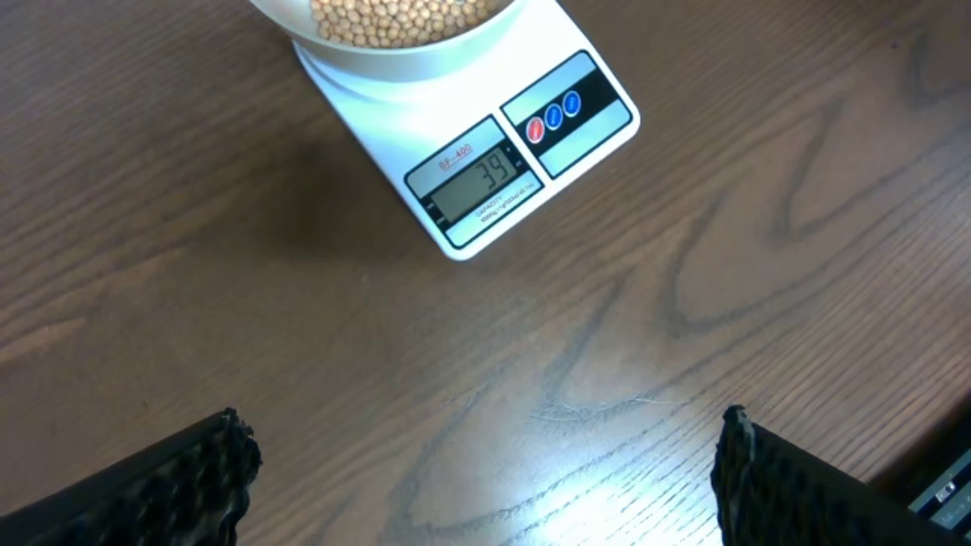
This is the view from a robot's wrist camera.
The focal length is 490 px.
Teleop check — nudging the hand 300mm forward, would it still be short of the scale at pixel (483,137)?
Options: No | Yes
No
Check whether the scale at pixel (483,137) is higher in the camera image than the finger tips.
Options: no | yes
yes
